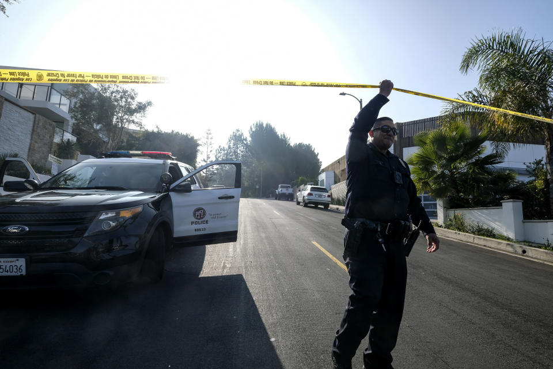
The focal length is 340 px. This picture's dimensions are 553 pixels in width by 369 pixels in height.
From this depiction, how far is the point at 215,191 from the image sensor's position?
5.44 m

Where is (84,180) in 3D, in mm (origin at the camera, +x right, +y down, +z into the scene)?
(-2757, -58, 4863)

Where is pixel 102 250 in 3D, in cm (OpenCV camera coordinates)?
(-174, 66, 339)

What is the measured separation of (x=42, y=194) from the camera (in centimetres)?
402

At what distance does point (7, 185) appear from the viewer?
4.32 m

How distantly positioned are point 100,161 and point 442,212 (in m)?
12.5

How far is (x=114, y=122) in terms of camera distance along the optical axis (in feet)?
107

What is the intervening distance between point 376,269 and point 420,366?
0.95 m

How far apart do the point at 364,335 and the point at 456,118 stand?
1154 centimetres

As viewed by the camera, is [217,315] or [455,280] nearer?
[217,315]

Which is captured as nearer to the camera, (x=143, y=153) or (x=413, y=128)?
(x=143, y=153)

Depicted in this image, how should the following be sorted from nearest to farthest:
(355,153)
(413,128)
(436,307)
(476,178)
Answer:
(355,153) < (436,307) < (476,178) < (413,128)

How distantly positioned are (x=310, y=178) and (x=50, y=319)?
59.3 m

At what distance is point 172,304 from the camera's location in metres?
3.84

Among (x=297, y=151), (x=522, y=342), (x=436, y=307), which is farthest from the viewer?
(x=297, y=151)

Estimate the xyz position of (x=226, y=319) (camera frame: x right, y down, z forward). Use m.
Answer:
(-0.50, 1.37, 3.43)

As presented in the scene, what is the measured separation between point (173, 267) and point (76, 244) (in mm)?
2404

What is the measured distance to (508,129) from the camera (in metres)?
9.54

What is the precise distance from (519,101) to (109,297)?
10.8m

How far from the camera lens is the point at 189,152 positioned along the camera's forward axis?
50938 mm

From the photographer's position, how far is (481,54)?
34.8 ft

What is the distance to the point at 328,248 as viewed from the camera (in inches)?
300
